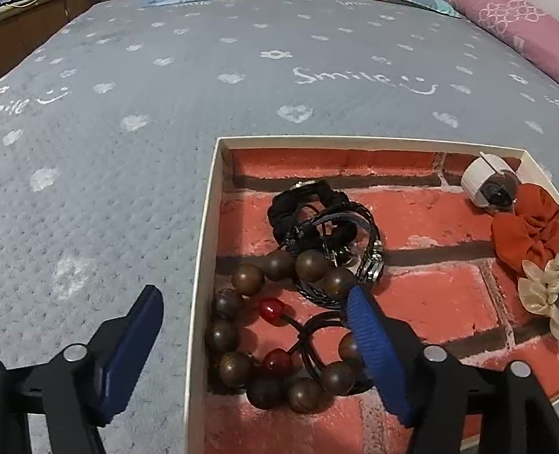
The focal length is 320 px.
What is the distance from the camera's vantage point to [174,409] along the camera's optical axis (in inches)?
5.85

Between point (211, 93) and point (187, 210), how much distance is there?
0.697 feet

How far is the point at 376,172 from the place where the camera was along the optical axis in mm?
279

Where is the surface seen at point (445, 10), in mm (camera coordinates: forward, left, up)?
(993, -724, 889)

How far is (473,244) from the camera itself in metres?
0.228

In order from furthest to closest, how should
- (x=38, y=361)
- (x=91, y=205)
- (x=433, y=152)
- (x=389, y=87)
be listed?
(x=389, y=87), (x=433, y=152), (x=91, y=205), (x=38, y=361)

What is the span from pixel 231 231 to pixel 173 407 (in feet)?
0.418

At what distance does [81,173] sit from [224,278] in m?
0.192

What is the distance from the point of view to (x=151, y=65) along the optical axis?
0.468 m

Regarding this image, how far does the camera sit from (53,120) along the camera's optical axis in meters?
0.343

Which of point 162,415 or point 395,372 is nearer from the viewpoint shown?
point 395,372

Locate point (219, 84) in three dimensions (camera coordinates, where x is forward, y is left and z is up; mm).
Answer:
(406, 80, 195)

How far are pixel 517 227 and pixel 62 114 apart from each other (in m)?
0.528

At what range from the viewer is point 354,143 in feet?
0.864

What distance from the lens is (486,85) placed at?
19.05 inches

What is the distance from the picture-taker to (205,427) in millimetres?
142

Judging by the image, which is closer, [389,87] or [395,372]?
[395,372]

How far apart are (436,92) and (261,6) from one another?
0.657 meters

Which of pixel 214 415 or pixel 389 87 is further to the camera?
pixel 389 87

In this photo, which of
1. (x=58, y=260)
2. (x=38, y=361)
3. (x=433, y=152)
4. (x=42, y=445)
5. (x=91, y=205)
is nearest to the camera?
(x=42, y=445)

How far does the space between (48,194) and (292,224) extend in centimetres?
23.3

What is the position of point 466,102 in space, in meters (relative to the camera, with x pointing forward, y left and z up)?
(0.416, -0.297, 0.188)

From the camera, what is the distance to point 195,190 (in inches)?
10.27
